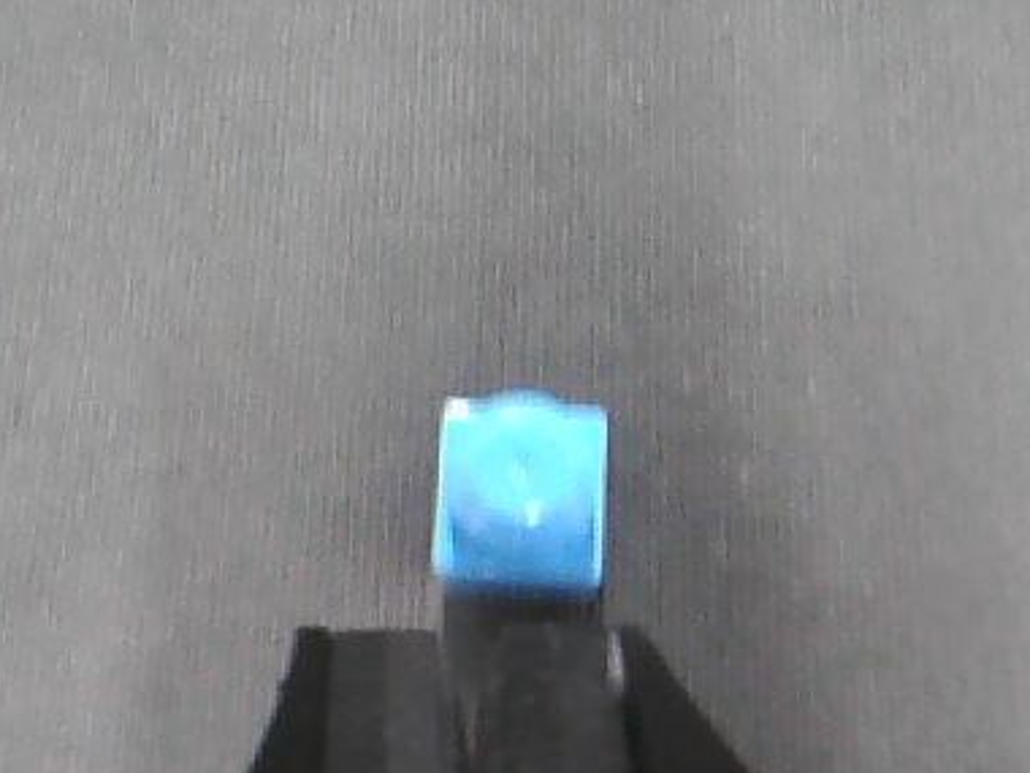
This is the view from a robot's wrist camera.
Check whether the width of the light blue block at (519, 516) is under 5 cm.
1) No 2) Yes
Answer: 2
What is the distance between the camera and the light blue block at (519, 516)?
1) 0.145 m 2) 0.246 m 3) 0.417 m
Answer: 2
